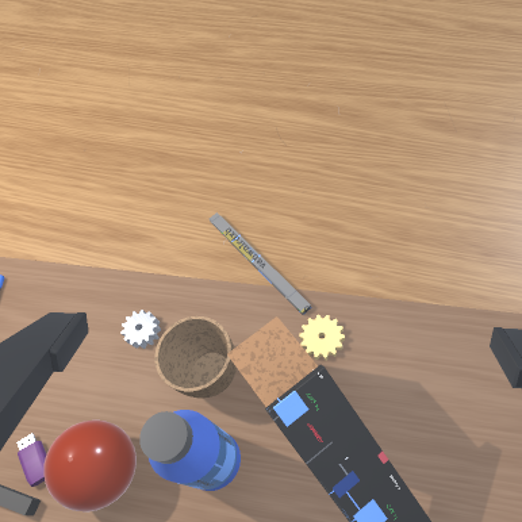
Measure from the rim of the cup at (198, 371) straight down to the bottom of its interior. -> 5.7 cm
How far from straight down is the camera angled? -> 29°
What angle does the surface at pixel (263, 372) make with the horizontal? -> 0°
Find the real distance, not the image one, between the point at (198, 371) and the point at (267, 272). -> 10.8 cm
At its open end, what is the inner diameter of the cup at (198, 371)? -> 5.6 cm
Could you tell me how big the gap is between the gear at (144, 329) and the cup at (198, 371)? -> 3.6 cm
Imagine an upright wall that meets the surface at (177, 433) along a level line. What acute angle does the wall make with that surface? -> 90°
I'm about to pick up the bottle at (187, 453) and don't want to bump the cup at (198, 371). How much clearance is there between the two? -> 1.9 cm
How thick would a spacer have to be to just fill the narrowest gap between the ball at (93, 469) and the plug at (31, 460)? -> 2.1 cm
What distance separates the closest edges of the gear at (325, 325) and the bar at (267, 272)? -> 0.9 cm
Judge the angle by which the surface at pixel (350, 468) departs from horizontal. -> 39°
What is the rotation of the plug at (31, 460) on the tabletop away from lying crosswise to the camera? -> 60°
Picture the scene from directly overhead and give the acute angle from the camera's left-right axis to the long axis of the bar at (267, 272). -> 50°
